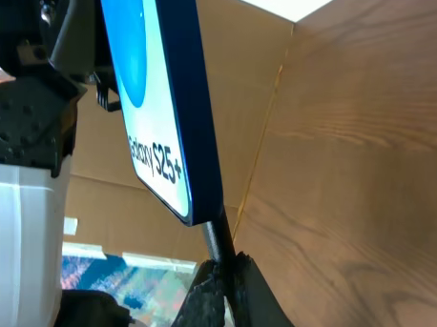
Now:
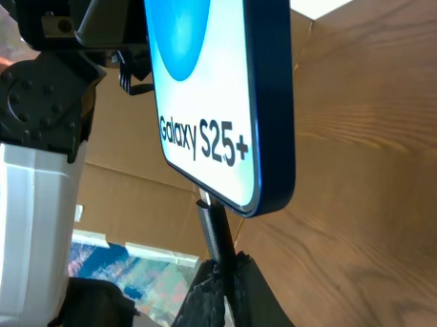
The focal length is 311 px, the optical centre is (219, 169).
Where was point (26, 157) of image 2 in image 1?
[10, 175]
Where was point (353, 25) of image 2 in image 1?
[332, 25]
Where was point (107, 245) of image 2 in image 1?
[104, 256]
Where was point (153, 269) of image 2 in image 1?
[151, 277]
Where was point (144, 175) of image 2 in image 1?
[137, 185]
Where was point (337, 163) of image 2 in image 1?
[324, 161]
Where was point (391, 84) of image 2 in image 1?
[370, 81]
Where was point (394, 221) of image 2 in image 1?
[380, 214]
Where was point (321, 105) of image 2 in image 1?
[306, 105]
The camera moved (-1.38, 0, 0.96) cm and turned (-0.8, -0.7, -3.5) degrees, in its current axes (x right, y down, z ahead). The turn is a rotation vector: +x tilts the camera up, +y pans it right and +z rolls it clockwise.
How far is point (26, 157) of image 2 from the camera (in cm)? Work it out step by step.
Same point in image 1: (10, 175)
Lens distortion: small
Corrected for the turn = (10, 175) rotated by (0.8, 0.7, 3.5) degrees = (16, 158)
Parallax in x = 16 - 26 = -10 px
Pixels from centre = 16 - 219 = -203 px
Depth = (focal length * move right - pixels from centre * move ahead) / parallax = (311 * (-1.38) - (-203) * 0.96) / (-10) = (-429.18 - (-194.88)) / (-10) = -234.3 / (-10) = 23.4 cm
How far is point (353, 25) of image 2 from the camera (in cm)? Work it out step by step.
Same point in image 1: (332, 25)
Lens distortion: small
Corrected for the turn = (332, 25) rotated by (0.8, 0.7, 3.5) degrees = (346, 26)
Parallax in x = 346 - 353 = -7 px, too small to triangulate
Depth ≈ 71.3 cm
